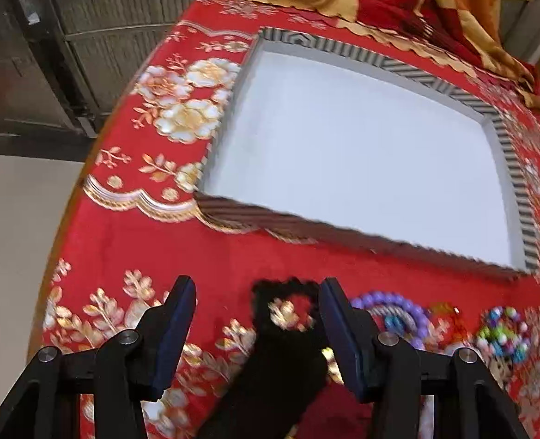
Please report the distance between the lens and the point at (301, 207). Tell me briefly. 0.224 m.
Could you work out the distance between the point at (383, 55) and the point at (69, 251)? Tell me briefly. 0.371 m
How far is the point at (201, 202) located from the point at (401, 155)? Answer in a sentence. The distance is about 0.198 m.
